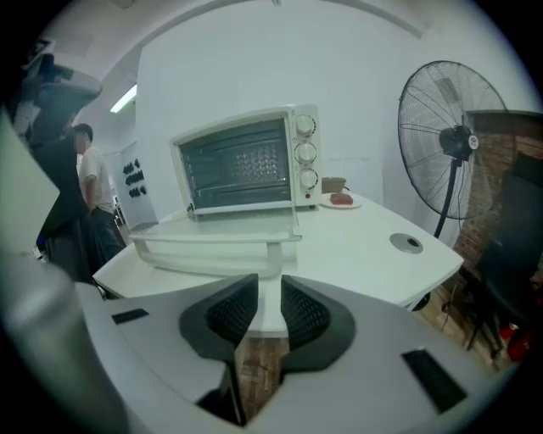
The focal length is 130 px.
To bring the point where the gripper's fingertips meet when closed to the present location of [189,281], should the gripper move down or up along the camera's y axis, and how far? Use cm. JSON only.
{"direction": "down", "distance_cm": 4.3}

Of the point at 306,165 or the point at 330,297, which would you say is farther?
the point at 306,165

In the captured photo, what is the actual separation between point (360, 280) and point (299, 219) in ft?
0.67

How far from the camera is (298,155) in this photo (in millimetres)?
281

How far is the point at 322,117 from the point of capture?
1.633ft

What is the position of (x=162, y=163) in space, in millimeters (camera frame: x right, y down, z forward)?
(-661, -312, 600)

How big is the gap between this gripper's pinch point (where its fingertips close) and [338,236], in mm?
175

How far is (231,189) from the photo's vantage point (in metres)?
0.39

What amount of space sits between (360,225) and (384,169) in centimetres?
62.1

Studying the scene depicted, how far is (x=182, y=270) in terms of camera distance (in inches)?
6.76

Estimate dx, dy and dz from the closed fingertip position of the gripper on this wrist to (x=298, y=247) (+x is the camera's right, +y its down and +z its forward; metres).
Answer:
(0.051, 0.003, 0.104)

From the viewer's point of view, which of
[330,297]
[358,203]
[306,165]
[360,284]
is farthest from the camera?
[358,203]

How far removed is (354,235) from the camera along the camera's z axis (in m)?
0.22

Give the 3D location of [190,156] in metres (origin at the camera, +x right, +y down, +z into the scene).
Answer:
(-0.258, -0.185, 0.343)

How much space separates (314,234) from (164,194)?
0.90m

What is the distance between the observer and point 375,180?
59.8 cm

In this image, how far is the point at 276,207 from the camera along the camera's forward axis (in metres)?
0.34

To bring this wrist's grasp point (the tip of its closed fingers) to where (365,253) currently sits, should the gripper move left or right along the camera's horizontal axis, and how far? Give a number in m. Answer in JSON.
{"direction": "right", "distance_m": 0.152}

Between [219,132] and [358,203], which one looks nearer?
[219,132]

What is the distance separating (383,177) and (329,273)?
77.0 cm

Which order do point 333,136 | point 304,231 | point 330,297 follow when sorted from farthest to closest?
point 333,136 > point 304,231 > point 330,297

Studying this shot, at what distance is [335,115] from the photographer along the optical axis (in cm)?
48.8

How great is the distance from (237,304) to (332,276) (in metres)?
0.12

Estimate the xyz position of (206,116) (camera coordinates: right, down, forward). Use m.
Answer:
(-0.331, -0.496, 0.509)

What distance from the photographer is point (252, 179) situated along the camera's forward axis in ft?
1.22

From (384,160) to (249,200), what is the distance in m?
0.77
